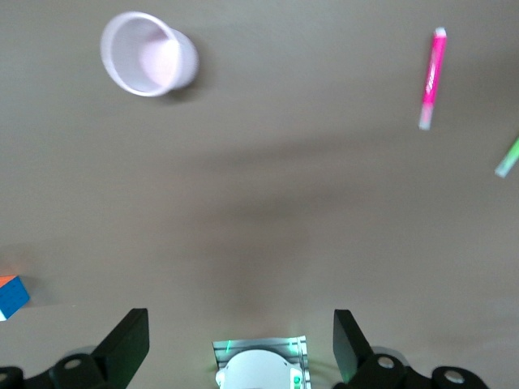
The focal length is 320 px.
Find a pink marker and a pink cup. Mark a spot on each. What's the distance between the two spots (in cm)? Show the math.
Pink marker: at (433, 79), depth ≈ 44.1 cm
Pink cup: at (148, 56), depth ≈ 44.3 cm
Gap in the image plane ≈ 40.5 cm
Depth gap = 44.3 - 44.1 = 0.2 cm
Total distance = sqrt(gap in the image plane^2 + depth gap^2) = sqrt(40.5^2 + 0.2^2) = 40.5 cm
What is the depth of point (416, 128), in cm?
47.4
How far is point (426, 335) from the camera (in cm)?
62.4
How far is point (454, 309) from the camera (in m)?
0.60
